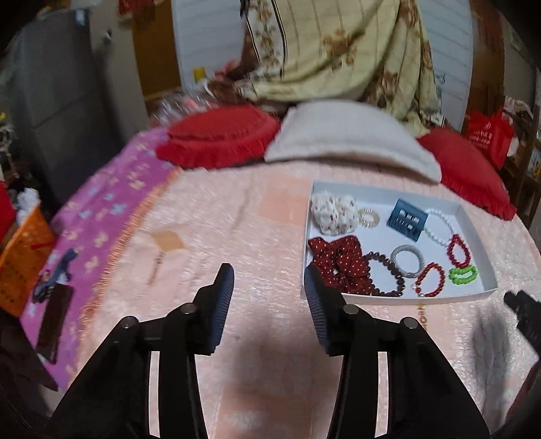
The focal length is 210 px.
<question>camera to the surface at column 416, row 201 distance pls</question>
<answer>Around 0.332 meters</answer>
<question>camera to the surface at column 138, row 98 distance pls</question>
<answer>Around 1.064 meters</answer>
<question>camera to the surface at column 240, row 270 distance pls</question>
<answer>Around 0.271 meters</answer>
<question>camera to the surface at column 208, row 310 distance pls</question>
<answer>Around 0.079 meters</answer>
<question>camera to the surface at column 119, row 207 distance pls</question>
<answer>Around 0.395 meters</answer>
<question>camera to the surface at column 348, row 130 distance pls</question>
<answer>Around 0.404 meters</answer>
